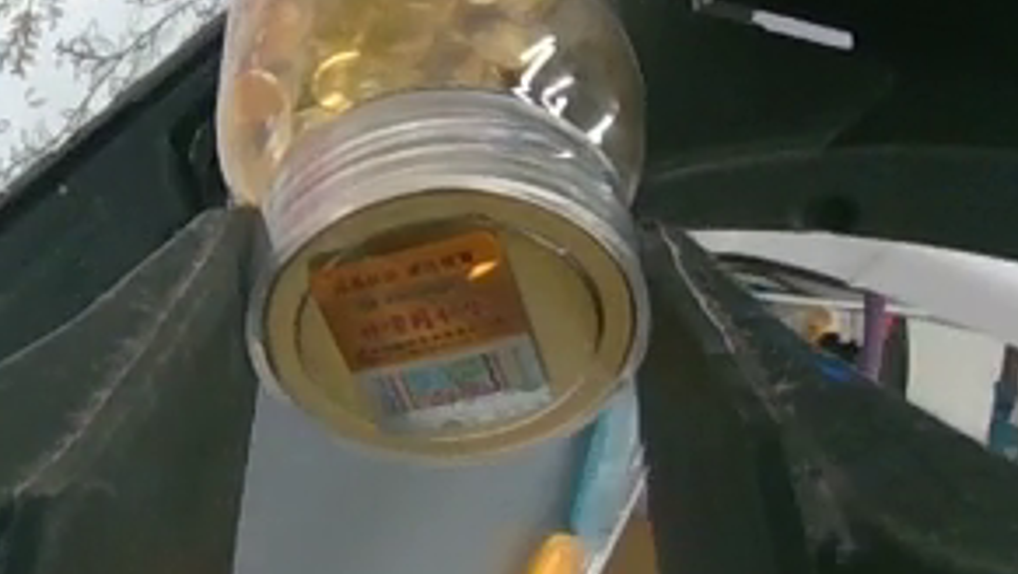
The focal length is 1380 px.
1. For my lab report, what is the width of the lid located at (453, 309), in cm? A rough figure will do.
4
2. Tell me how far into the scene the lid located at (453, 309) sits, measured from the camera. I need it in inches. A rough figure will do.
5
